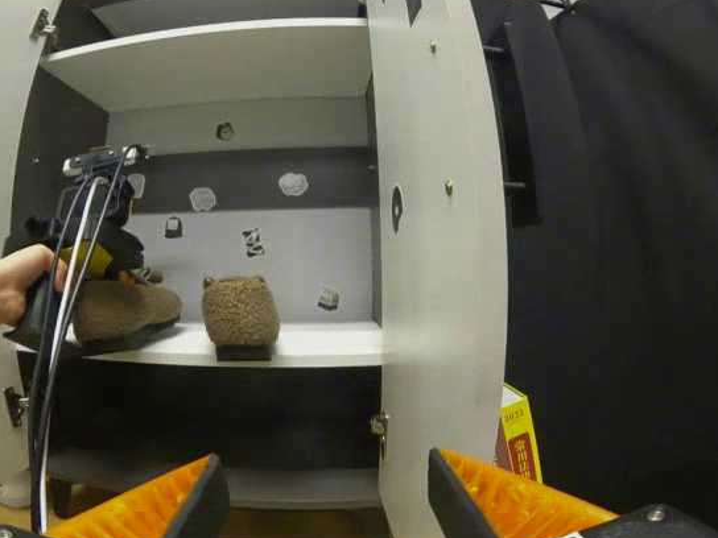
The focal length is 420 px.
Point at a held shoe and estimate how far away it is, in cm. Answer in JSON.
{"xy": [126, 311], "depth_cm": 42.4}
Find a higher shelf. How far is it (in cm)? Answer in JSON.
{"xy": [209, 58], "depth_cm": 54.7}
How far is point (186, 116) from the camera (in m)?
0.742
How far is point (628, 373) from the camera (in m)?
0.731
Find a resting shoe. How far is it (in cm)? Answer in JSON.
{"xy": [240, 309], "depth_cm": 40.2}
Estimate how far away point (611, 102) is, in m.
0.781
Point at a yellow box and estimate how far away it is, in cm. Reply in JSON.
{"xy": [519, 435], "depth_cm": 46.6}
